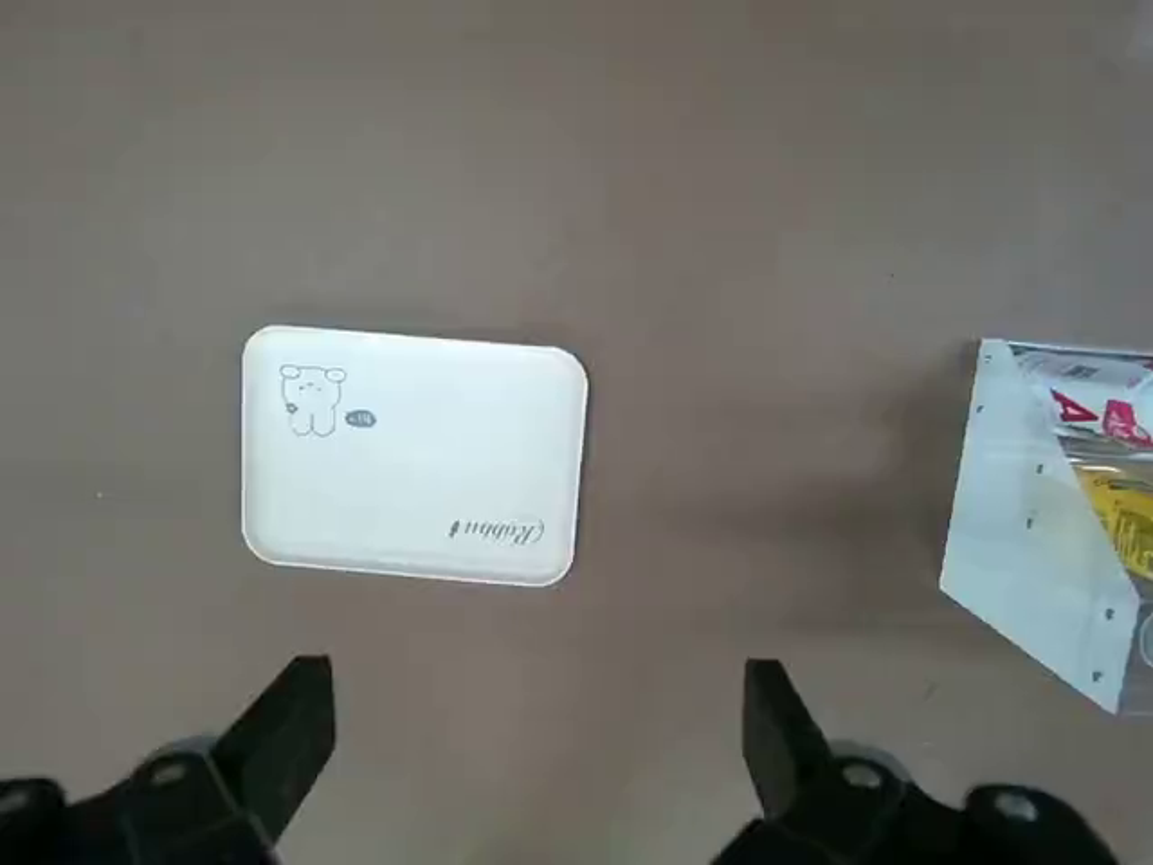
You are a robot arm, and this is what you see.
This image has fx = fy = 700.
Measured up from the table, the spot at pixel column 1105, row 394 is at 0.14 m.
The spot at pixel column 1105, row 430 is 0.13 m above the table.
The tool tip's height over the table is 0.48 m.
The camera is 0.63 m above the table.
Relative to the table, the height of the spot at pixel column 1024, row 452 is 0.09 m.
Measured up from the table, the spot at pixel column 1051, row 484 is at 0.12 m.
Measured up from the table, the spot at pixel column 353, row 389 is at 0.00 m.
